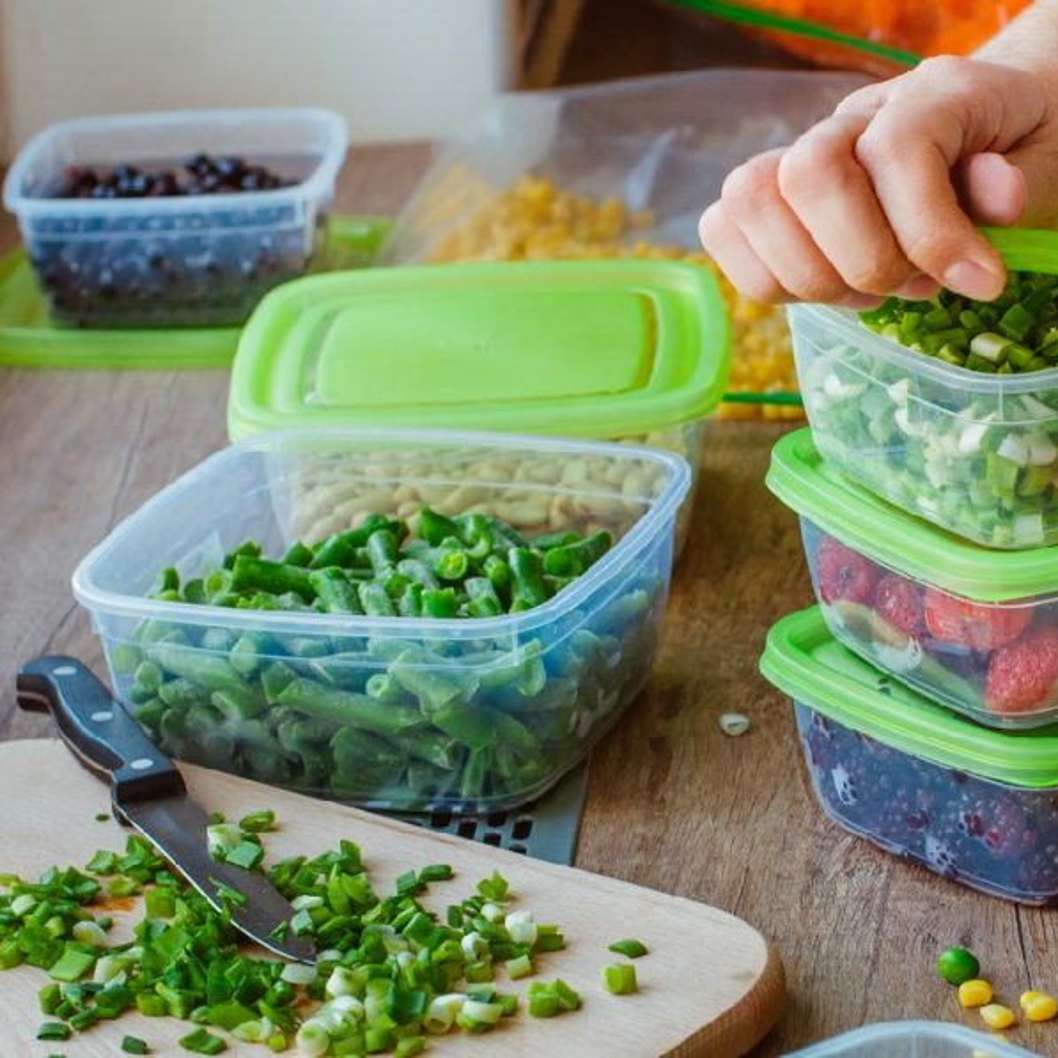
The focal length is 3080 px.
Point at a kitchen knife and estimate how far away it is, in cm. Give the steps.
Pixel: (153, 794)
Opposite edges: (32, 663), (302, 961)
Size in the image = sqrt((302 - 32)**2 + (961 - 663)**2) = 402 px
True size ~ 11.8 cm
Distance = focal length * true size / size in the image = 3080 * 11.8 / 402 = 90.4 cm
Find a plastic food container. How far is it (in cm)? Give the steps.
Pixel: (429, 670)
Opposite edges: (101, 637), (663, 599)
Size in the image = sqrt((663 - 101)**2 + (637 - 599)**2) = 563 px
True size ~ 17.0 cm
Distance = focal length * true size / size in the image = 3080 * 17.0 / 563 = 93.0 cm
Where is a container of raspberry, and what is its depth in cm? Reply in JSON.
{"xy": [1041, 777], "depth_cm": 85.7}
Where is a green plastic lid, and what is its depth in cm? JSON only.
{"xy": [1028, 748], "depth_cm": 85.4}
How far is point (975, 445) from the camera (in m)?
0.85
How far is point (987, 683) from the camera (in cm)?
86.5
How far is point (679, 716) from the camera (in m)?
0.99
